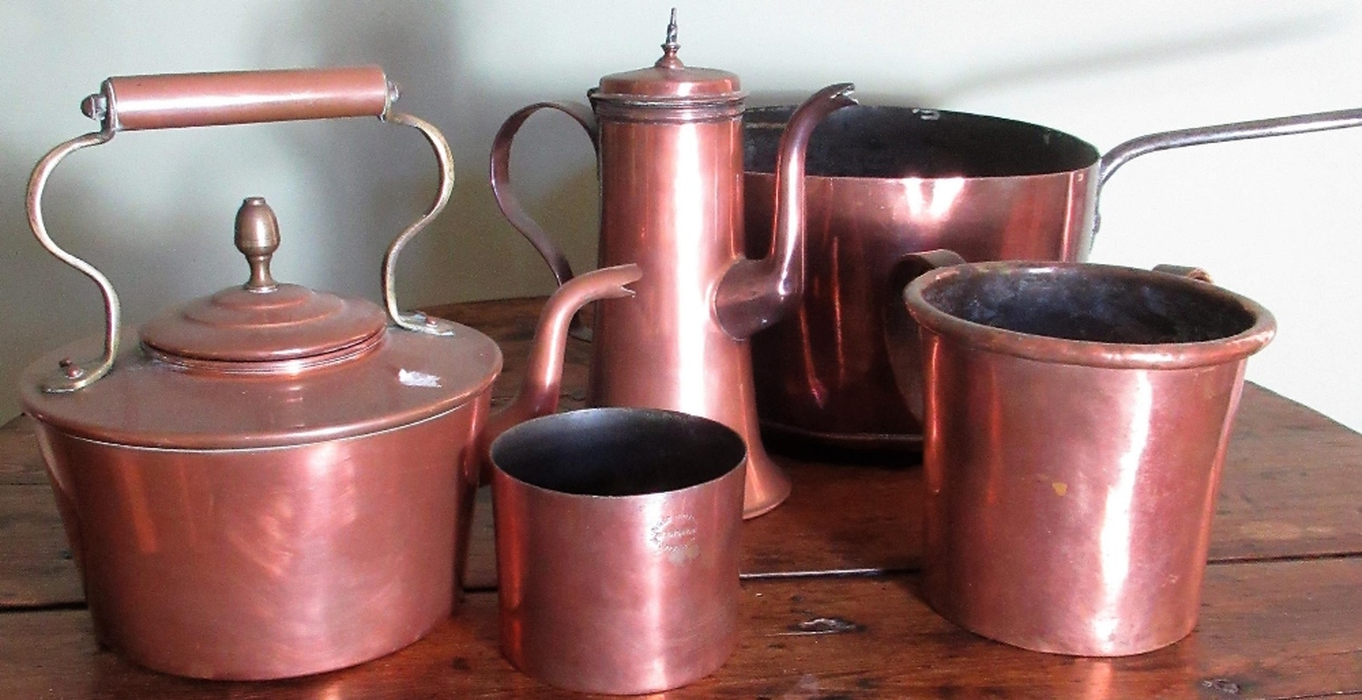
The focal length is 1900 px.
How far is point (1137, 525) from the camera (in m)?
0.926
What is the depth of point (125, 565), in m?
0.897
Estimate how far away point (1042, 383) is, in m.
0.907
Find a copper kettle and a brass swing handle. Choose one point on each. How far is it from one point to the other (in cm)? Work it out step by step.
Copper kettle: at (271, 426), depth: about 86.3 cm
Brass swing handle: at (219, 110), depth: about 92.1 cm
Difference across the image: about 15.5 cm
Depth difference = 92.1 - 86.3 = 5.8 cm
Straight-line distance = sqrt(difference across the image^2 + depth difference^2) = sqrt(15.5^2 + 5.8^2) = 16.5 cm
